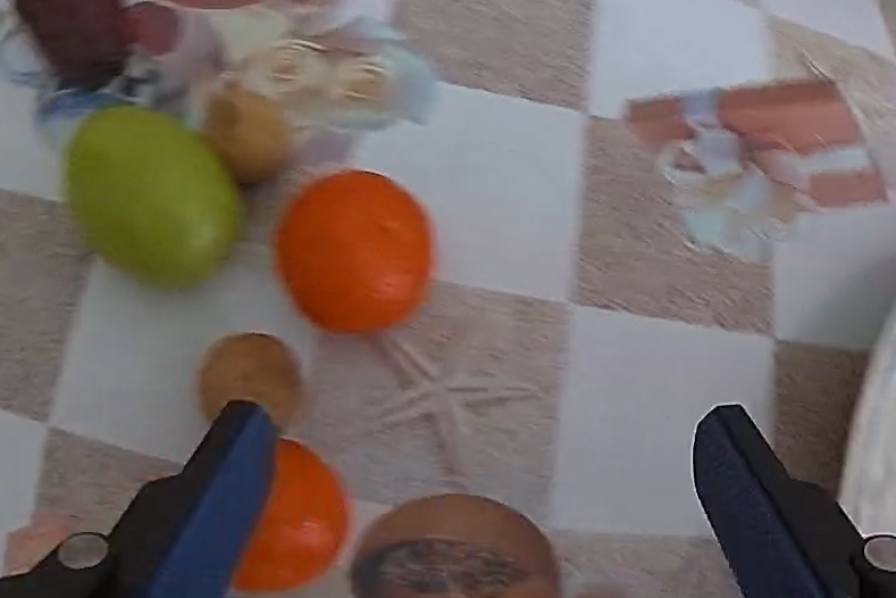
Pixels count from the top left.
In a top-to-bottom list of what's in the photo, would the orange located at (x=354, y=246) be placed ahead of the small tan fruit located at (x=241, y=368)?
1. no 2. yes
2

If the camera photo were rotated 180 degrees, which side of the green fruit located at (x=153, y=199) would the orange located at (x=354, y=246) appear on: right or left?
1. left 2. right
1

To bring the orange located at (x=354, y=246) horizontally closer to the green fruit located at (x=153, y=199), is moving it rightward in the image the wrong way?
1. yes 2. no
1

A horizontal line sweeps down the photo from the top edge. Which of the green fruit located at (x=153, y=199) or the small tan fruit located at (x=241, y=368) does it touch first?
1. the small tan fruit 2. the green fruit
2

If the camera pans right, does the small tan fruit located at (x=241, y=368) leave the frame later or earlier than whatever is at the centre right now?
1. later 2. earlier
2

